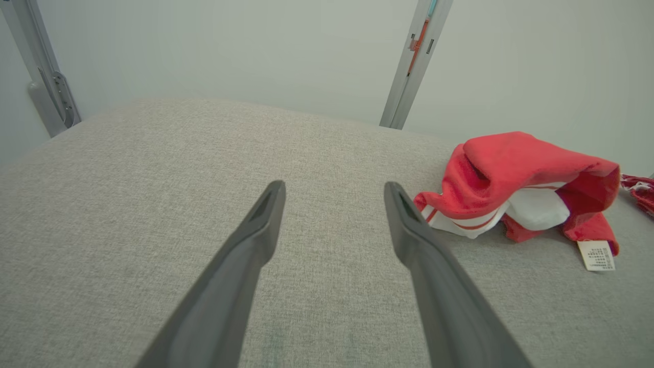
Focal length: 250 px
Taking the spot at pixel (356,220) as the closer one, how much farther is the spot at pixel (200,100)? 175 millimetres
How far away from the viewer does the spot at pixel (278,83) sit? 704 millimetres
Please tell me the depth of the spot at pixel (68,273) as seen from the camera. 161 millimetres
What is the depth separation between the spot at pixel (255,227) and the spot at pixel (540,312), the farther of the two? 117 millimetres
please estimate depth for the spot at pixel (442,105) 723 millimetres
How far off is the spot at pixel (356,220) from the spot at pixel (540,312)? 170 millimetres
